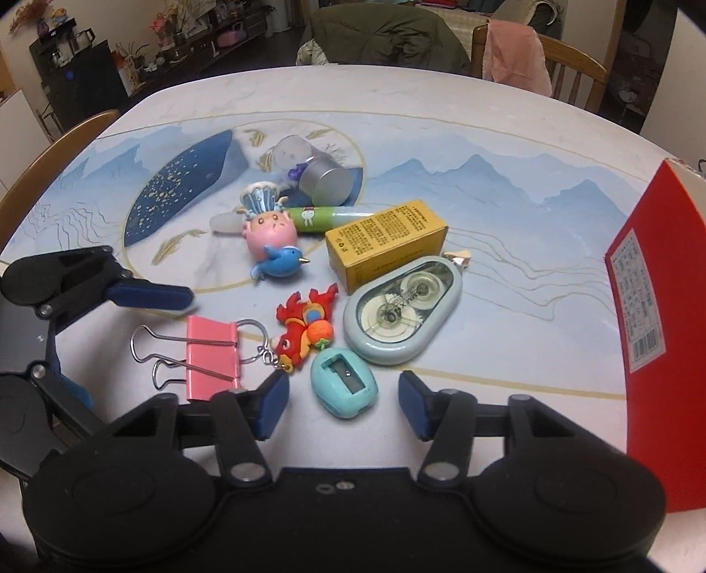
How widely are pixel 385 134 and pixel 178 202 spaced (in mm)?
221

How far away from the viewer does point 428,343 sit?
191mm

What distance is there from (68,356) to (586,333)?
401 millimetres

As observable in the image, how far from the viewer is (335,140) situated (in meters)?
0.309

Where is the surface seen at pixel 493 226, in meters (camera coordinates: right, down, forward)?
(0.116, -0.059, 0.236)

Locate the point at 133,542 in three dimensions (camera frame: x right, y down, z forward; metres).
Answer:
(-0.031, 0.036, 0.031)

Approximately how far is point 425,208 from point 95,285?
0.211 metres

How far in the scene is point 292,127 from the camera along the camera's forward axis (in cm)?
33.3

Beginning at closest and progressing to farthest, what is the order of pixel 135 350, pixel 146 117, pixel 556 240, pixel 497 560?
1. pixel 497 560
2. pixel 135 350
3. pixel 556 240
4. pixel 146 117

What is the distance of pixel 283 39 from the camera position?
3.019 meters

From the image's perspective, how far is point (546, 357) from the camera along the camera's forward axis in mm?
179

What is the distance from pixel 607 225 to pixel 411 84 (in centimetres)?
31.8

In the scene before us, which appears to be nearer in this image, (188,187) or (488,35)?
(188,187)

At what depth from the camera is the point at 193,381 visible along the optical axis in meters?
0.161

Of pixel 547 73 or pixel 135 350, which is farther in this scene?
pixel 547 73

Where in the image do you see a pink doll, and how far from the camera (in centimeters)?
(269, 233), 20.3 centimeters

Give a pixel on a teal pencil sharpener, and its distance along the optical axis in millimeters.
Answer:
(343,383), 167 millimeters

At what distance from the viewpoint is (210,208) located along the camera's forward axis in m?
0.271

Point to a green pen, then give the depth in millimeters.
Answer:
(318,217), 227 millimeters

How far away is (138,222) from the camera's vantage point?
0.905 ft

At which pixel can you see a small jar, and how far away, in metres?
(318, 171), 0.224 metres

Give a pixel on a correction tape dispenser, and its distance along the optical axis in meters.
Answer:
(403, 309), 0.190 meters

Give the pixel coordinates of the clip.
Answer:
(211, 356)
